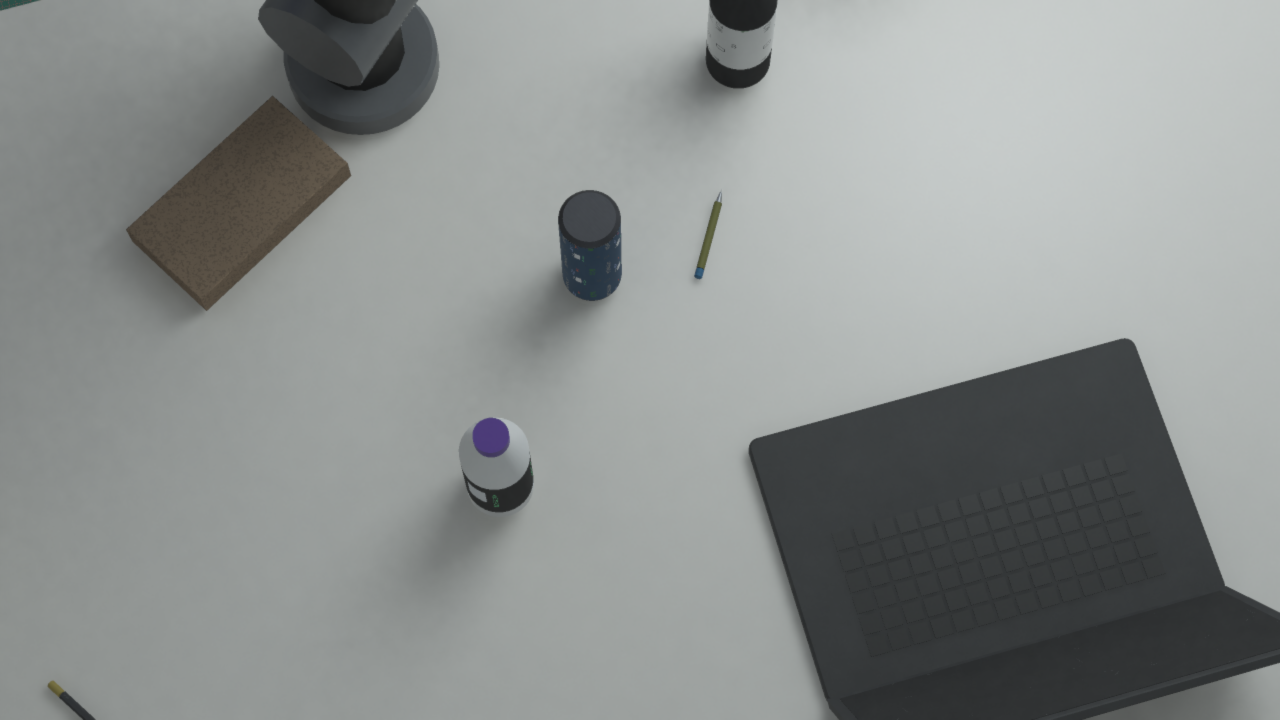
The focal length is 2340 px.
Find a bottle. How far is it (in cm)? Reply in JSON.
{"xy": [496, 466], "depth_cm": 191.4}
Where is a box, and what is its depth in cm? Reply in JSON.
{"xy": [239, 202], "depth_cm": 208.5}
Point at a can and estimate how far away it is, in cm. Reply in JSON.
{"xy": [590, 244], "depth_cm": 196.3}
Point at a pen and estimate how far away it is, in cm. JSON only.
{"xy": [708, 237], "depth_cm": 210.0}
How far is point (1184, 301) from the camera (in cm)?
208.8
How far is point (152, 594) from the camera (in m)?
2.00
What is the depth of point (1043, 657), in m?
1.92
